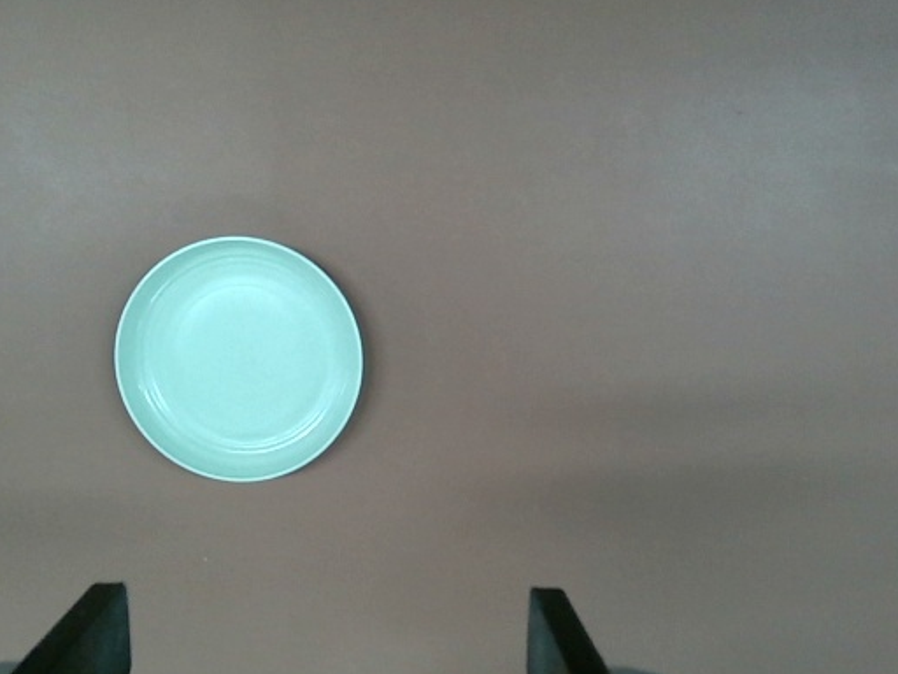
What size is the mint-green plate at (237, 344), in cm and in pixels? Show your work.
True size ~ 19.8 cm
Edge pixels: (116, 359), (362, 359)
Apparent size = 362 - 116 = 246 px
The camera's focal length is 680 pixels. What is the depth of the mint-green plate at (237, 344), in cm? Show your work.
Distance = focal length * true size / apparent size = 680 * 19.8 / 246 = 54.7 cm
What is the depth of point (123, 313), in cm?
53.9
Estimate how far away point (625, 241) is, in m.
0.56
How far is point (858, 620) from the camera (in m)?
0.61
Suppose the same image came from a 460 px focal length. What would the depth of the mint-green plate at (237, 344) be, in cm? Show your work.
Distance = focal length * true size / apparent size = 460 * 19.8 / 246 = 37.0 cm
